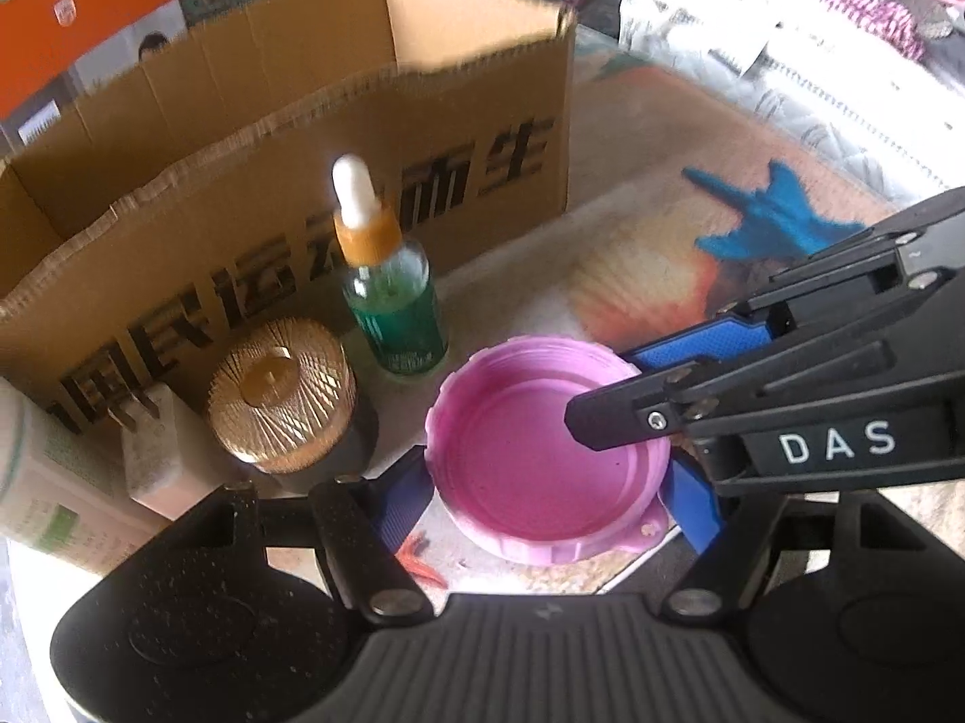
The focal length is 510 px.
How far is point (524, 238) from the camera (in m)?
0.259
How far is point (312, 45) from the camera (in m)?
0.293
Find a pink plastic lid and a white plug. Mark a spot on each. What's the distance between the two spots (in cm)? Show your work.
Pink plastic lid: pixel (542, 451), depth ≈ 14.9 cm
White plug: pixel (153, 451), depth ≈ 13.7 cm
Gap across the image ≈ 13.9 cm
Depth gap = 14.9 - 13.7 = 1.2 cm
Straight-line distance = sqrt(gap across the image^2 + depth gap^2) = sqrt(13.9^2 + 1.2^2) = 14.0 cm
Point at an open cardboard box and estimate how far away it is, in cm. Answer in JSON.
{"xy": [285, 192], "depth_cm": 15.4}
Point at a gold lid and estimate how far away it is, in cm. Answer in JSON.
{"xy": [285, 396], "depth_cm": 15.6}
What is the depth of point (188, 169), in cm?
12.2
